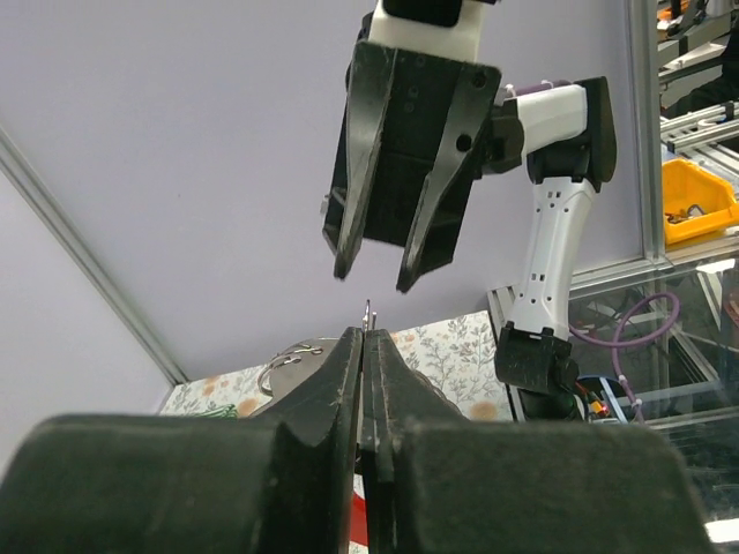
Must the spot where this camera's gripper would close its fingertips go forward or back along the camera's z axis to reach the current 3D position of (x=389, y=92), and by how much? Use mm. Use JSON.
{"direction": "forward", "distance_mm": 64}

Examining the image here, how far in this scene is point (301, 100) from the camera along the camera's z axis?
71.2cm

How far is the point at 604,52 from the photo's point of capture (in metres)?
0.643

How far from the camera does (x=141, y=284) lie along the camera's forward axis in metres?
0.930

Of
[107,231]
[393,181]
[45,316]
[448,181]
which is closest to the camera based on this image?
[448,181]

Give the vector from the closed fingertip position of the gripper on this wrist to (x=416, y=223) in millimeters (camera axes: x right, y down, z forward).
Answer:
(22, -44, 43)

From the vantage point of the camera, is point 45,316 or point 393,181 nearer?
point 393,181

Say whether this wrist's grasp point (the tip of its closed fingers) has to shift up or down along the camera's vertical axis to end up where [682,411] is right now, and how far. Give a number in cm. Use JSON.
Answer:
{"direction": "down", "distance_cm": 13.8}

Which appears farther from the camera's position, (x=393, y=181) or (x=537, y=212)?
(x=537, y=212)

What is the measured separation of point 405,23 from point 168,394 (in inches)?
39.16

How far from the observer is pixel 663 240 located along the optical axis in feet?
2.542

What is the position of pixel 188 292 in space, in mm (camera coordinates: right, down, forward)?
(-383, 20, 932)

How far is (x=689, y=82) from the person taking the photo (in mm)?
1339

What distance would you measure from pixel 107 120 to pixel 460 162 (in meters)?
0.765

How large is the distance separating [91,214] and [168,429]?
0.981 meters

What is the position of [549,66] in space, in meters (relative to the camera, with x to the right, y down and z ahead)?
(0.262, -0.321, 0.658)

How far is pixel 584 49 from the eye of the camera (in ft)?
2.110

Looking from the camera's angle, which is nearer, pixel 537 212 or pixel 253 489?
pixel 253 489

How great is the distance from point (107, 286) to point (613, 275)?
0.983 metres

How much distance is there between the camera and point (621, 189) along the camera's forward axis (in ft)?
2.457

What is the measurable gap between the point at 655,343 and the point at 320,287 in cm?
58.0

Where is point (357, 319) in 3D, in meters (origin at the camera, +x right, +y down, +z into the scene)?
(-0.032, 0.075, 0.935)

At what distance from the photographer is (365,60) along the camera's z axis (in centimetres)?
21.3

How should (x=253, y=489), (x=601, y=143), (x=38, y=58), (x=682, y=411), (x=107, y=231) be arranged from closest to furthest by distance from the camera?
(x=253, y=489)
(x=601, y=143)
(x=682, y=411)
(x=38, y=58)
(x=107, y=231)

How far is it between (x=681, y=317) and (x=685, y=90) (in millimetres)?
1061

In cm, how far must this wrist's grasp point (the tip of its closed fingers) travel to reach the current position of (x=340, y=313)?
78.6

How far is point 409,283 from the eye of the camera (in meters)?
0.183
